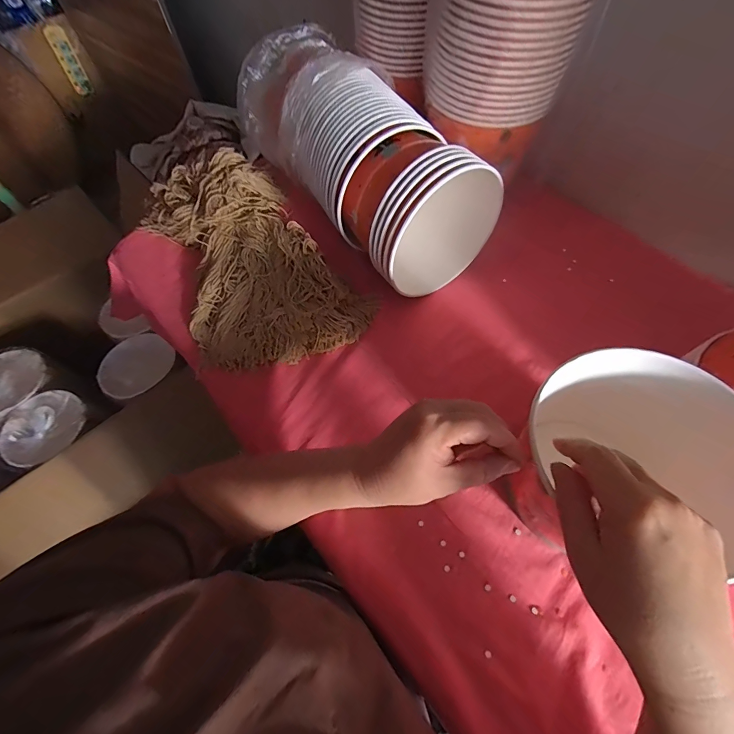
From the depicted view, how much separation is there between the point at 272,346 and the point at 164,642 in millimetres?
306

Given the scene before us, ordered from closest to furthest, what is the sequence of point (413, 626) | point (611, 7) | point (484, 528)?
point (413, 626) < point (484, 528) < point (611, 7)

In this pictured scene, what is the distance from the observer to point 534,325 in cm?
46.9

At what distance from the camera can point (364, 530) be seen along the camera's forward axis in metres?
0.360

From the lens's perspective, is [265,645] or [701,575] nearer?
[701,575]

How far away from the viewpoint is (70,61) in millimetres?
1570

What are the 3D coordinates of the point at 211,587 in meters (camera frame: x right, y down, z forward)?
(-0.102, 0.145, 0.240)

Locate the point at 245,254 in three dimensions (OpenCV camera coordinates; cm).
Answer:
(-15.9, -14.7, 47.7)

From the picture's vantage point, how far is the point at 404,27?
46.6cm

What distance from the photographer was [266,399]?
0.434 m

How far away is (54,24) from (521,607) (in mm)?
2523

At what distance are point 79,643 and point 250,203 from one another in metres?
0.501

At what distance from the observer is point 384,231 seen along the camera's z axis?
395 millimetres

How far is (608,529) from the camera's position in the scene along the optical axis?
0.199 metres

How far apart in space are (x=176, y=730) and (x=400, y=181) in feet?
1.416

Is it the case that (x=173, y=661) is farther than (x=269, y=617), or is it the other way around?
(x=269, y=617)

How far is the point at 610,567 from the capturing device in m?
0.194

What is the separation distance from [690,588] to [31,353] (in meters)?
1.170

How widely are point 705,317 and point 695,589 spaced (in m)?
0.365

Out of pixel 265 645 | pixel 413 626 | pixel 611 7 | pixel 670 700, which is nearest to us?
pixel 670 700

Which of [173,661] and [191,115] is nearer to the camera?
[173,661]

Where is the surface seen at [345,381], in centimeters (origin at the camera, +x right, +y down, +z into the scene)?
(-2.6, 1.7, 44.2)

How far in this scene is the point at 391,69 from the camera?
494mm
